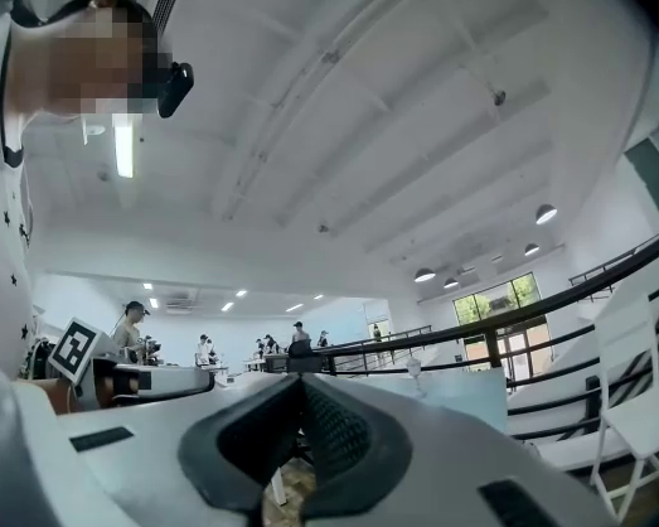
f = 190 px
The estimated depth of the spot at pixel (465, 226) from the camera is 5.0 m.
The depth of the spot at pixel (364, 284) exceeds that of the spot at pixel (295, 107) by 3.5 m.
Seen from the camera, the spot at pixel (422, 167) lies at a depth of 3.3 m.
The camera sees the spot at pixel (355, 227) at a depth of 4.8 m.
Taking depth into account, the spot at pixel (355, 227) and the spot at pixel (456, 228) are 3.1 m apart.
